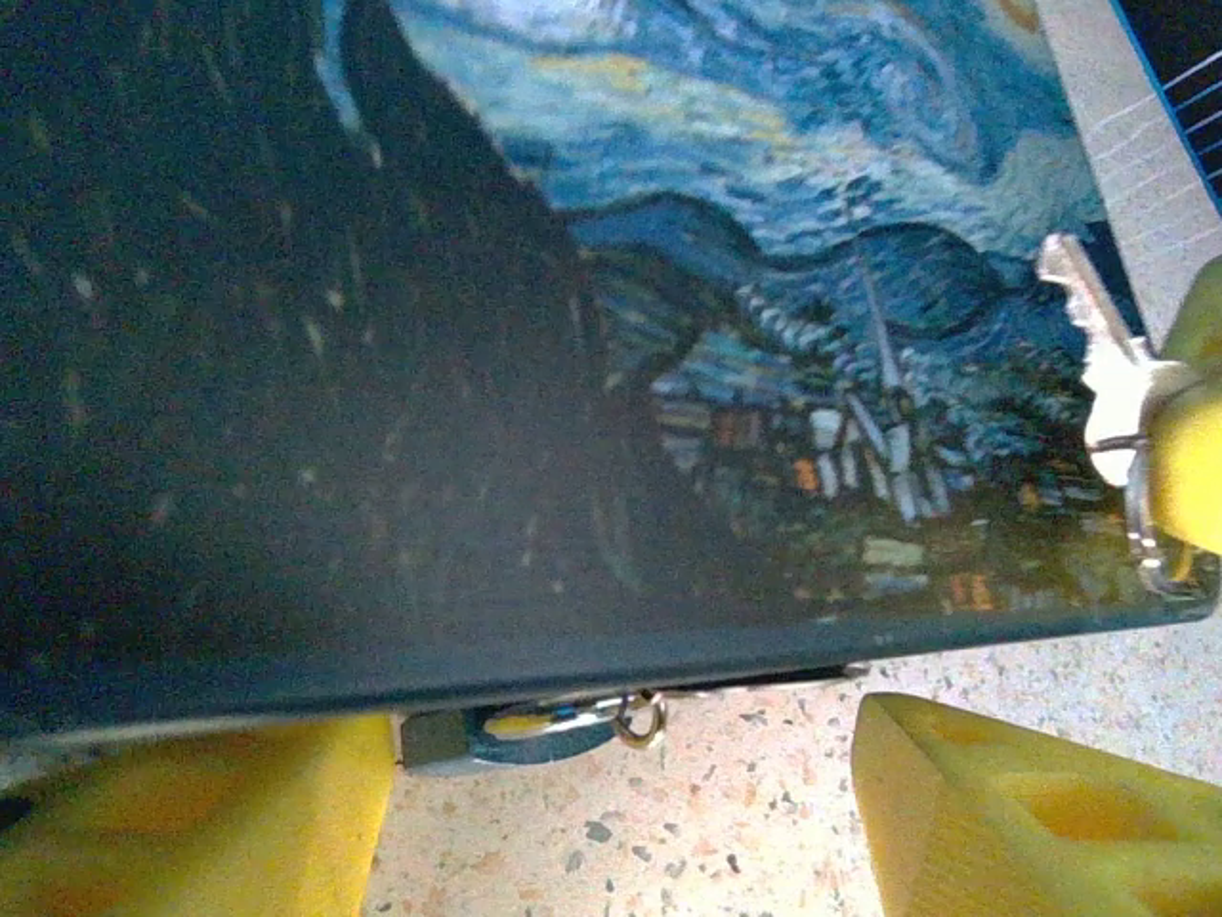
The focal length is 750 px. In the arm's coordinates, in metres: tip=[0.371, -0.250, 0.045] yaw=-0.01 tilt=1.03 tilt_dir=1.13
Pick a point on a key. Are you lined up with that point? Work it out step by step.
Key: pixel (1131, 383)
Going straight down, the gripper lands at: (621, 730)
Error right in the picture: about 0.034 m
Error up in the picture: about 0.035 m
Picture right, in the arm's axes = (cos(yaw), sin(yaw)) = (cos(-0.01), sin(-0.01)) = (1.000, -0.010)
Picture up, in the arm's axes = (-sin(yaw), cos(yaw)) = (0.010, 1.000)
Move = error right * picture right + error up * picture up = 0.034 * (1.000, -0.010) + 0.035 * (0.010, 1.000) = (0.034, 0.035) m
Target = tip + move = (0.371, -0.250) + (0.034, 0.035) = (0.405, -0.215) m
Distance to move = sqrt(0.034^2 + 0.035^2) = 0.049 m
Lined up (within 0.02 m)? 0.049 >= 0.02, so no
